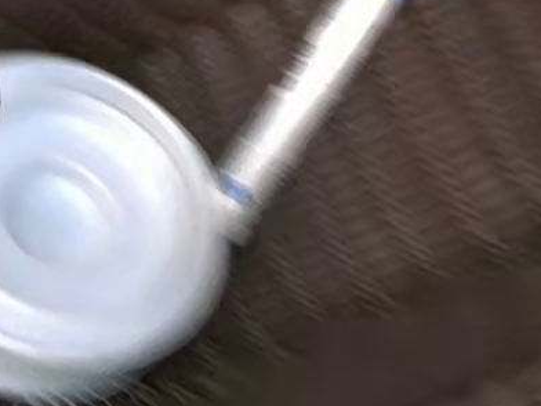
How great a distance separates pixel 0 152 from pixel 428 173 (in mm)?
145

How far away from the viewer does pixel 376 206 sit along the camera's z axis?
317 mm

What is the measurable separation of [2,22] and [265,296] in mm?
137

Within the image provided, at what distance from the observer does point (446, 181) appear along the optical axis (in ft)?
1.01

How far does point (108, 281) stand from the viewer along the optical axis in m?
0.28

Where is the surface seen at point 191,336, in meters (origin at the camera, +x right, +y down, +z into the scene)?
(-0.030, 0.049, 0.336)

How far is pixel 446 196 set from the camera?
1.013ft

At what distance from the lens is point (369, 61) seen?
0.32 metres

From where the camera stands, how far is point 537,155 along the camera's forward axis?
0.30m

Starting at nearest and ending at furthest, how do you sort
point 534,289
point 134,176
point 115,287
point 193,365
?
point 534,289 → point 115,287 → point 134,176 → point 193,365

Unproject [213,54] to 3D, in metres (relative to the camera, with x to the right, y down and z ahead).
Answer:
(-0.023, -0.058, 0.343)

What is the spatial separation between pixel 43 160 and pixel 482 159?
0.486 feet

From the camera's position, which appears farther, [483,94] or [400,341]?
[483,94]

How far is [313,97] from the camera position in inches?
12.68

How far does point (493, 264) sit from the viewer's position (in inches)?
11.90

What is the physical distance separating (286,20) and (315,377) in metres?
0.13

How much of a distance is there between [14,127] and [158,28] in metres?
0.08

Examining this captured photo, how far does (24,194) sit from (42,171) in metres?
0.01

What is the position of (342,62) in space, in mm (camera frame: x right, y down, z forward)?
(26, -51, 322)

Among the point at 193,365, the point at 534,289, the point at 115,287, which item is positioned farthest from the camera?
the point at 193,365

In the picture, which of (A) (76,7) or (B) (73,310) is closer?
(B) (73,310)

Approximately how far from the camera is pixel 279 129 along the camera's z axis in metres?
0.32

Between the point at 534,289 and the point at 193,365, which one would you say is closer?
the point at 534,289
